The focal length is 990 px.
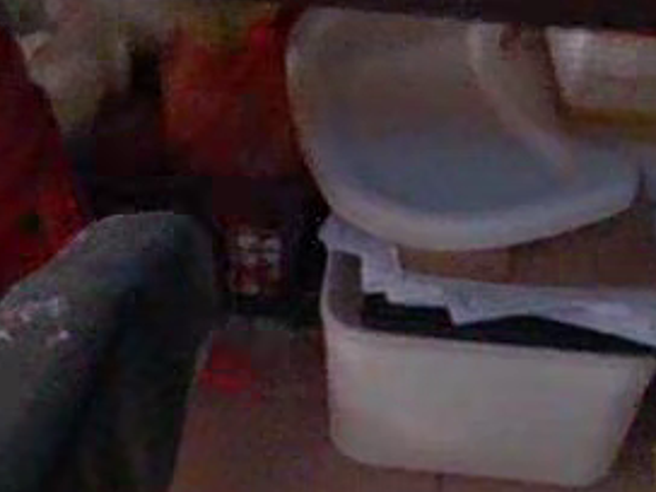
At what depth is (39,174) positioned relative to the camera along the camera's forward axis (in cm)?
78.2

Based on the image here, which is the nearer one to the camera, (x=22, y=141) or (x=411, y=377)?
(x=22, y=141)

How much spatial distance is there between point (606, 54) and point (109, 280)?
0.918 m

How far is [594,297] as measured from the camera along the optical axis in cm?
82.5

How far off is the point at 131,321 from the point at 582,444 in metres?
0.909

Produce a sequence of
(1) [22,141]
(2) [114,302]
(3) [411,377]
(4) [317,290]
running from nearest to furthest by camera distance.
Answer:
(2) [114,302]
(1) [22,141]
(3) [411,377]
(4) [317,290]

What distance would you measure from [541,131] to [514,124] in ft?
0.092

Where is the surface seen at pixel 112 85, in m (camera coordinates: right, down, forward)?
(-0.228, -0.172, 1.067)

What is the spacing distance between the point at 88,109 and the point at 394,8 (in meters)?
0.650

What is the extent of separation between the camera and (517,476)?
0.977m

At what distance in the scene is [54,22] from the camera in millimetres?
996

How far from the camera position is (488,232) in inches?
33.44

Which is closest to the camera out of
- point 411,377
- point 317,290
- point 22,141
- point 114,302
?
point 114,302

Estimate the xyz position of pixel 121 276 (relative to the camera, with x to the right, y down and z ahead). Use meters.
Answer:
(-0.016, 0.002, 0.080)

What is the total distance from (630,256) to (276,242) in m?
0.392

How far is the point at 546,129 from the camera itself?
0.940 m

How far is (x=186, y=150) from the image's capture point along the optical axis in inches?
40.51

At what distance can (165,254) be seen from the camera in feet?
0.284

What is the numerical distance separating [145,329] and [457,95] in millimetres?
931

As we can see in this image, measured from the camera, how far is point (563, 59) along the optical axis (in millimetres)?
975

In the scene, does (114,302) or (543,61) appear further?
(543,61)

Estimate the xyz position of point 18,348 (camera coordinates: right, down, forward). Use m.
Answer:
(-0.021, 0.007, 0.071)
